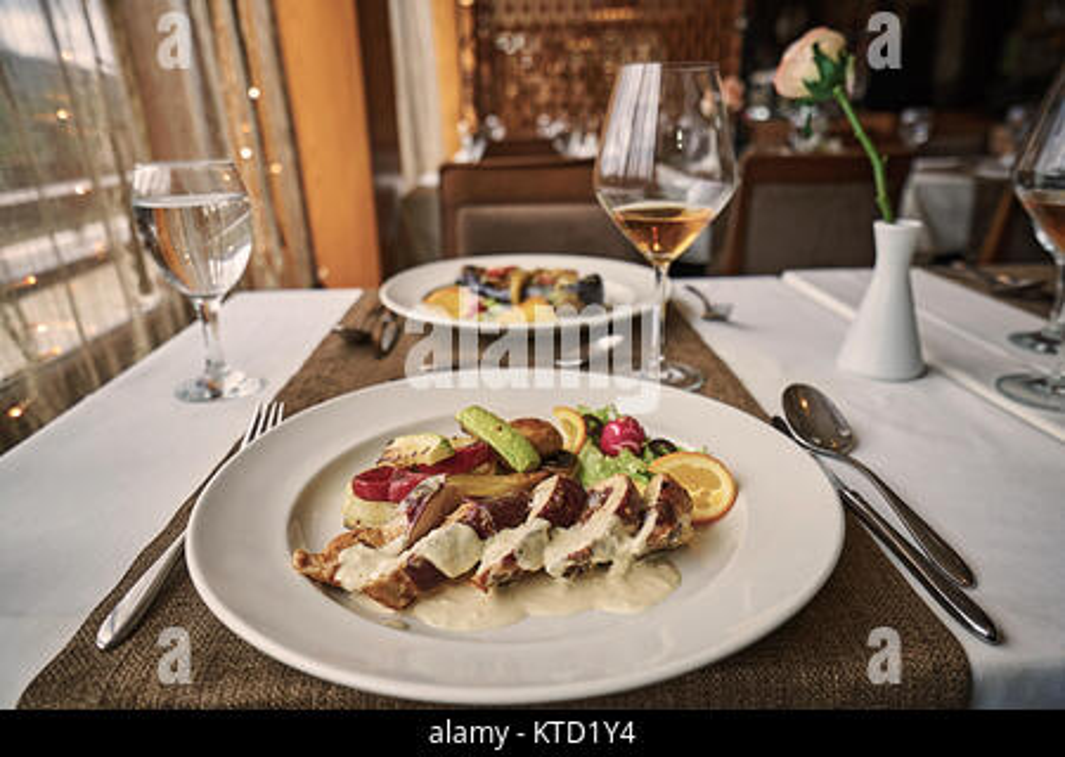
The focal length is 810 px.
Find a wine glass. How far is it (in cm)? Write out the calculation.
Position in the image: (666, 176)
Endpoints: (663, 382), (666, 65)
Span in the image = √((666 - 663)² + (382 - 65)²) = 317 px
Physical span ≈ 23.6 cm
Depth = focal length × physical span / span in the image = 810 × 23.6 / 317 = 60.3 cm
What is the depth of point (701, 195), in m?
0.614
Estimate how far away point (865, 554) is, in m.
0.406
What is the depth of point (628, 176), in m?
0.601
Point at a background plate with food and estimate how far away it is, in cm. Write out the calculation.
Position in the image: (521, 292)
Endpoints: (382, 294), (652, 289)
Span in the image = √((652 - 382)² + (294 - 289)²) = 270 px
Physical span ≈ 27.2 cm
Depth = focal length × physical span / span in the image = 810 × 27.2 / 270 = 81.6 cm
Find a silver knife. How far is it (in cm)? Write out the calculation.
Position in the image: (909, 557)
Endpoints: (775, 419), (999, 642)
Span in the image = √((999 - 775)² + (642 - 419)²) = 316 px
Physical span ≈ 14.6 cm
Depth = focal length × physical span / span in the image = 810 × 14.6 / 316 = 37.4 cm
